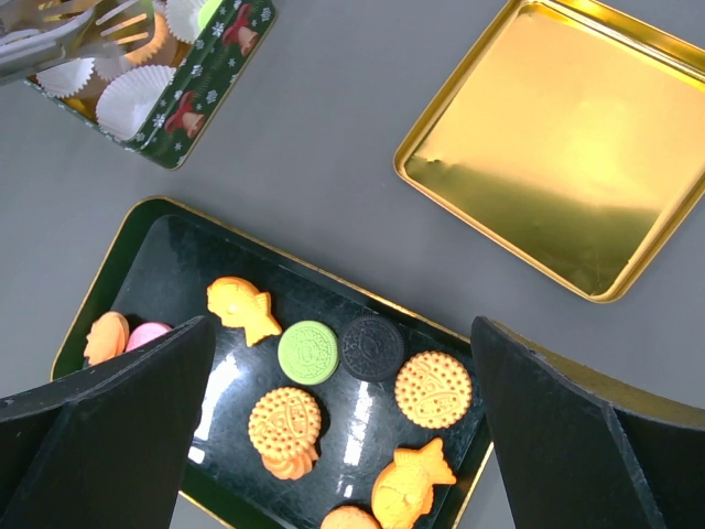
Query: Is the point at (288,20) in excess of 7 inches from the lens? True or false?
Result: true
Query: I want to know how far the point at (31,365) is from the camera. (in inches)
Result: around 14.5 inches
Query: The orange fish at (243,310) or the point at (109,180), which one's closer?
Result: the orange fish at (243,310)
Query: i need the depth for the point at (367,27)
(in inches)
Result: around 13.4 inches
Query: Can you tell how far the point at (453,236) is from the camera in inches?
Result: around 11.8 inches
Query: Tell me the distance between the point at (453,236) and the orange fish at (243,310). (in inches)
Result: around 6.2 inches
